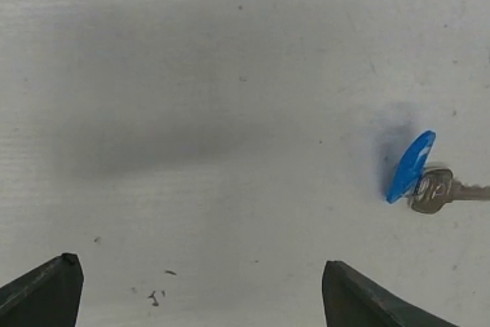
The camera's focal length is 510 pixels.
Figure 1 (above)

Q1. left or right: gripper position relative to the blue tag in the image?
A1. Left

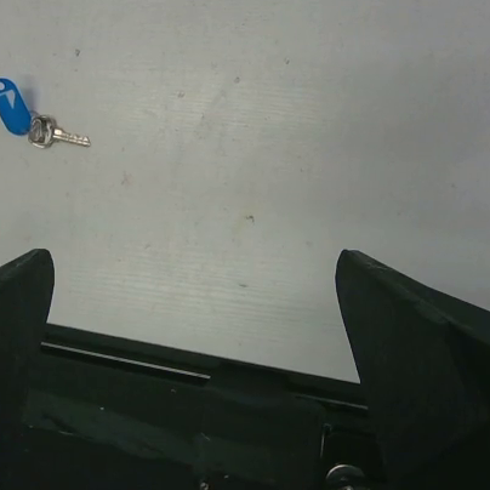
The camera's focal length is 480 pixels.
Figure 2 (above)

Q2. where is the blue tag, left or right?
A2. Left

